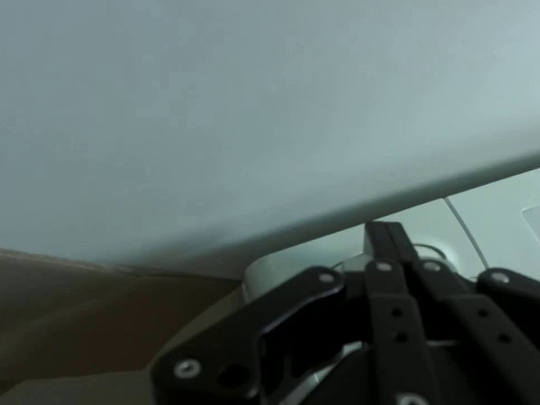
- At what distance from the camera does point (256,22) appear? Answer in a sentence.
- The depth of point (256,22) is 0.111 meters.
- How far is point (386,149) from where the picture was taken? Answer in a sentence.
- The camera is separated from point (386,149) by 0.180 meters.
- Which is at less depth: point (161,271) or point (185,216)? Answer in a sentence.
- Of point (161,271) and point (185,216), the lower depth value goes to point (185,216).
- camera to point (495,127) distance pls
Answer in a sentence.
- From the lens, point (495,127) is about 0.196 meters away.
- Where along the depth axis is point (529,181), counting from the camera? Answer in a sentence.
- Point (529,181) is at a depth of 0.204 meters.
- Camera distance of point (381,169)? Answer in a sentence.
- The distance between the camera and point (381,169) comes out to 0.192 meters.
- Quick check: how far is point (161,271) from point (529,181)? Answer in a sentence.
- Measured point to point, point (161,271) and point (529,181) are 0.191 meters apart.
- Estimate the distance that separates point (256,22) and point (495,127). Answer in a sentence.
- Measured in 3D, the distance from point (256,22) to point (495,127) is 0.144 meters.
